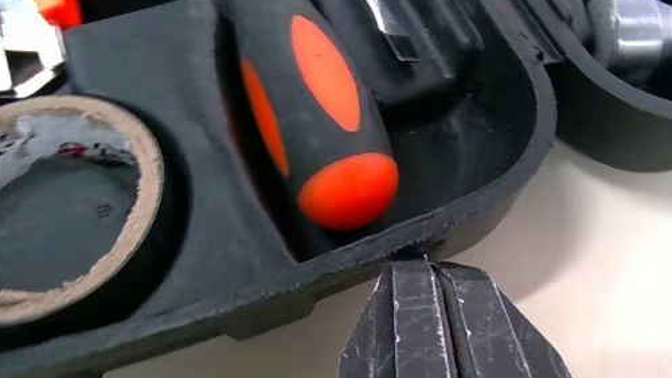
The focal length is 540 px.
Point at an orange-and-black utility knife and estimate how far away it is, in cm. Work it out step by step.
Position in the image: (313, 109)
Edges: (250, 101), (344, 54)
Span in pixels = √((344 − 250)² + (101 − 54)²) = 105 px
Physical span ≈ 2.3 cm
Depth = focal length × physical span ÷ span in pixels = 540 × 2.3 ÷ 105 = 11.8 cm
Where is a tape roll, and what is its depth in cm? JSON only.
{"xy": [20, 133], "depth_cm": 10.8}
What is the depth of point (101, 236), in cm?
10.6
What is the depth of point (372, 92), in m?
0.127
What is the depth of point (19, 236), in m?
0.107
